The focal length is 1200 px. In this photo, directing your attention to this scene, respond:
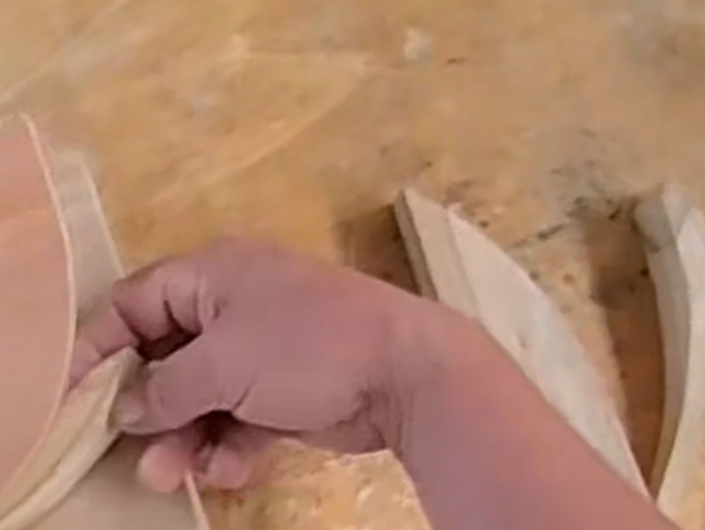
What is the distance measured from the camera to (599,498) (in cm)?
37.6

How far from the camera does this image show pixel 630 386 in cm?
57.2

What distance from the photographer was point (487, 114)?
23.17 inches

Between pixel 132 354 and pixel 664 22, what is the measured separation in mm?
317

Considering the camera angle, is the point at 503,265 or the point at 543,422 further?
the point at 503,265

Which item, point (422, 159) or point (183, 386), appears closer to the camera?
point (183, 386)

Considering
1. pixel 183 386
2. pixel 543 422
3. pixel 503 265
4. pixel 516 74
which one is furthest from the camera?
pixel 516 74

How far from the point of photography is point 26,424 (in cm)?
44.7

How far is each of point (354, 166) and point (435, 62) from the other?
65mm

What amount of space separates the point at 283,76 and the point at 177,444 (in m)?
0.200

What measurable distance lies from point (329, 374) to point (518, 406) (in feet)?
0.223

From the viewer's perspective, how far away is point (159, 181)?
0.559 meters

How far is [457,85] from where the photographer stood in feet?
1.932

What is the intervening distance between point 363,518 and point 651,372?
0.157 m

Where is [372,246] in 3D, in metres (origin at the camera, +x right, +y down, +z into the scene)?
(0.010, -0.008, 0.568)

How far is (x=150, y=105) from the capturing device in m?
0.565

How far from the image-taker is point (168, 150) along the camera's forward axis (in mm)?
563

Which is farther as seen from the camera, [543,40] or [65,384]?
[543,40]

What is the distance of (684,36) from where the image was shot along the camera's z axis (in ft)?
1.990

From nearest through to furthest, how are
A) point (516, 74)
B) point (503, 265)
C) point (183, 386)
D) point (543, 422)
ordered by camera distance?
point (543, 422) < point (183, 386) < point (503, 265) < point (516, 74)

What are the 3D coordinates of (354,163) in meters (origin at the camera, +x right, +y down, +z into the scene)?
(0.001, -0.047, 0.576)

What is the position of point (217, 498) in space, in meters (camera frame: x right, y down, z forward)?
(-0.062, 0.107, 0.546)
